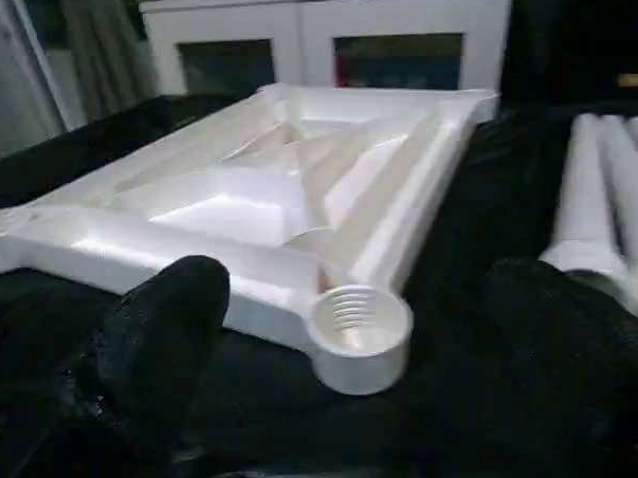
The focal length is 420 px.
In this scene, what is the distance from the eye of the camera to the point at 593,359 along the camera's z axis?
6.5 centimetres

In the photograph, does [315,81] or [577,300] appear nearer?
[577,300]

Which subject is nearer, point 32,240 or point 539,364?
point 539,364

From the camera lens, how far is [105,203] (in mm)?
431

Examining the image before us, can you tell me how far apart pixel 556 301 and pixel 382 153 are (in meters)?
0.498

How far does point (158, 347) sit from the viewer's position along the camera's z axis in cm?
7.7

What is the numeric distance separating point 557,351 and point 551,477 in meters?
0.170

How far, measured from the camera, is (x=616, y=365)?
62mm

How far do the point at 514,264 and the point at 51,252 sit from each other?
39.0 centimetres

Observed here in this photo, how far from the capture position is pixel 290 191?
1.504 feet

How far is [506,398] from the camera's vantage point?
23.6 cm

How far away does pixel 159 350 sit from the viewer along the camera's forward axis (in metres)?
0.077

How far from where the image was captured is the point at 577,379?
6.7cm

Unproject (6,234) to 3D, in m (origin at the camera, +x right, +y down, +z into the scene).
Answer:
(-0.277, -0.004, 0.371)

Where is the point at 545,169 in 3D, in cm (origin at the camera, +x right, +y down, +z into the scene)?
(26.9, -8.3, 49.0)

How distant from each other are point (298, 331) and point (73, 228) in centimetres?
25.5
